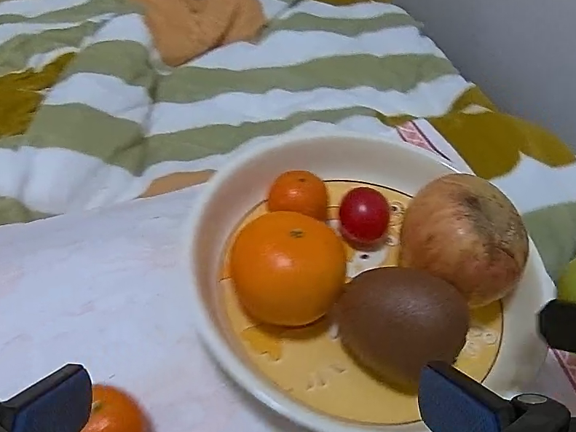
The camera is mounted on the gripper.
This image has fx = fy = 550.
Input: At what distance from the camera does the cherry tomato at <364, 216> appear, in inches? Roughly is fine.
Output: Around 12 in
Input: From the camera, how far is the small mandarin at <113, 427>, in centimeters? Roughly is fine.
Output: Around 21 cm
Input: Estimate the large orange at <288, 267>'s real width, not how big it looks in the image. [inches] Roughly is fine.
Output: Around 2 in
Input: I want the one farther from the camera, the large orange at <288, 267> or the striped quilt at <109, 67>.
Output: The striped quilt
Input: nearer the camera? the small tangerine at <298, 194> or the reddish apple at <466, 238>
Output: The reddish apple
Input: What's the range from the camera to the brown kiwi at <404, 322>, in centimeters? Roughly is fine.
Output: Around 24 cm
